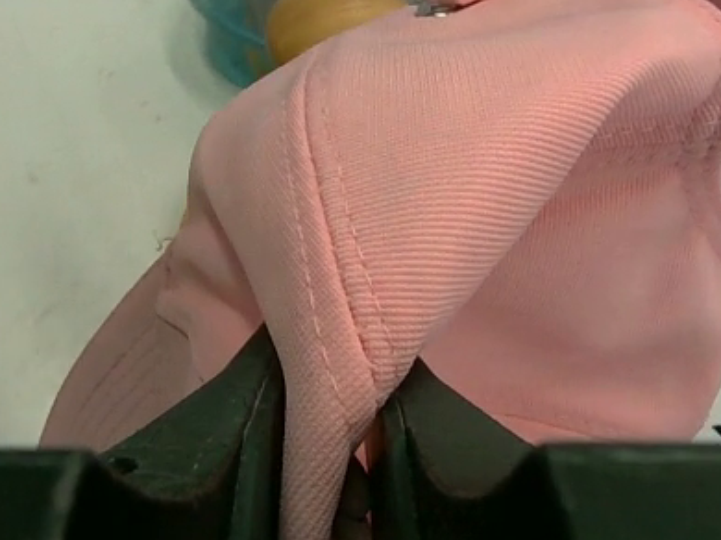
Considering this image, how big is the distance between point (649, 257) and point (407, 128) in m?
0.078

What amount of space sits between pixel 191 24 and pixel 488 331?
61.7cm

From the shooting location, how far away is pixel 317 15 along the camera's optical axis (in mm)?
399

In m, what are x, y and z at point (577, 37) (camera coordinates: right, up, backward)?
(0.039, 0.041, -0.129)

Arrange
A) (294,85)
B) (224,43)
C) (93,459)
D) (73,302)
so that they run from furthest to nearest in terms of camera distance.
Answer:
1. (224,43)
2. (73,302)
3. (294,85)
4. (93,459)

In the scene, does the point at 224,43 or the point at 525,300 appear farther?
the point at 224,43

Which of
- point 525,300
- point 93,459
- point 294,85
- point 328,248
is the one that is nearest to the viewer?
point 93,459

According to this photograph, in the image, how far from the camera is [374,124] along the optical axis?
4.74 inches

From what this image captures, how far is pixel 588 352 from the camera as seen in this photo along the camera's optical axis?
0.578ft

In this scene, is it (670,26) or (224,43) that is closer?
(670,26)

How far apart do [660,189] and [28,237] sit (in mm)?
465

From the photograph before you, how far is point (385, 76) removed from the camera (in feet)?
0.418

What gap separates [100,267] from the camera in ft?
1.707

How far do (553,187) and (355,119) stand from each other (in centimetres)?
3.5

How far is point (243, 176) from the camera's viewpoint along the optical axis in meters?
0.126

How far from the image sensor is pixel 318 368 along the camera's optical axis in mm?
102

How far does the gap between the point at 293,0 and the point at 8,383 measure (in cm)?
29.6

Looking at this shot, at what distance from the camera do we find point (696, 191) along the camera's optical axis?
161mm

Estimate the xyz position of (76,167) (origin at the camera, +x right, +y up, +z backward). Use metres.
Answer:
(-0.222, 0.080, -0.558)

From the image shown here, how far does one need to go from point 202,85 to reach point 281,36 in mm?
280

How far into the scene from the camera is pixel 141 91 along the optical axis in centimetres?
62.2

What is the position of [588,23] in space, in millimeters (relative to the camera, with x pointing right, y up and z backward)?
(42, 46, -133)

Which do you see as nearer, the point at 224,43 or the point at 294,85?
the point at 294,85
